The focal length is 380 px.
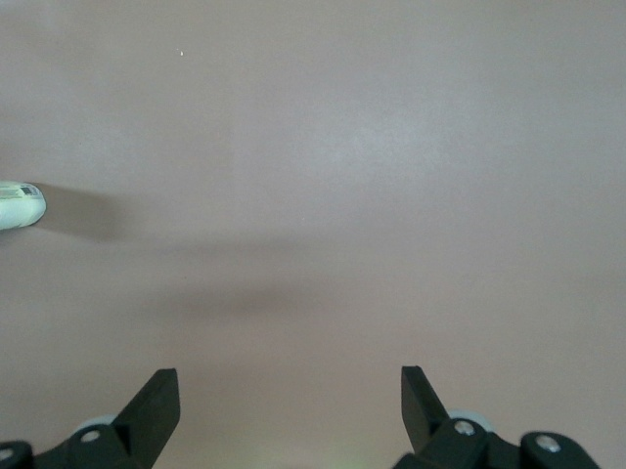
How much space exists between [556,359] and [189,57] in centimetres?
80.6

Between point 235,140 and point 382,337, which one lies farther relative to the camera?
point 382,337

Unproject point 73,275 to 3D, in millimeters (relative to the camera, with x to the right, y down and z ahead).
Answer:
(-417, 67, 648)

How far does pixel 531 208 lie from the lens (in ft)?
2.055

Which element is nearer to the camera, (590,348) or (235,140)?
(235,140)

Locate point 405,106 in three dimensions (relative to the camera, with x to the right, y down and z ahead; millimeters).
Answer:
(144, -207, 603)

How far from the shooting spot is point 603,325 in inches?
25.79

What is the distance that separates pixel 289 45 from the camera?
0.591m

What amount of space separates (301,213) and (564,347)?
52.0cm

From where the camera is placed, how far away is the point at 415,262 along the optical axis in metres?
0.641

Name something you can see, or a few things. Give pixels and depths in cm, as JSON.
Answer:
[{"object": "can", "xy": [19, 205], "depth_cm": 56.5}]

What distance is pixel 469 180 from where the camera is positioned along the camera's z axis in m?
0.620

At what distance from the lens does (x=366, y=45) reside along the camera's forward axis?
0.590 metres

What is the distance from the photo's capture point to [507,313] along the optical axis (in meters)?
0.654

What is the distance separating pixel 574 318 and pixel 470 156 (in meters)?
0.339

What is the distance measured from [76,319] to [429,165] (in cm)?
66.2

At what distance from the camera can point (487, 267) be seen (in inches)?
25.27
